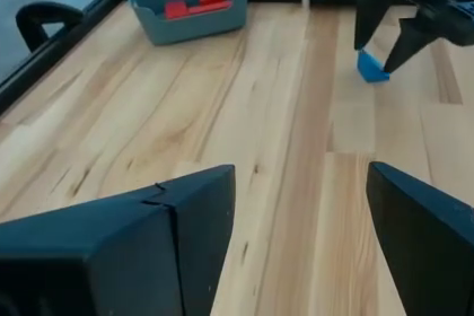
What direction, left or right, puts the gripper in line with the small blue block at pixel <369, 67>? Right.
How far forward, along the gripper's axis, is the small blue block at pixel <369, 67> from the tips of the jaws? 0.300m.
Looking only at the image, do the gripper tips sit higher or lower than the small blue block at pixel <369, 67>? Lower.
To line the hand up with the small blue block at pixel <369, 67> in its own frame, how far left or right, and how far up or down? Right 0.102m / down 0.031m.
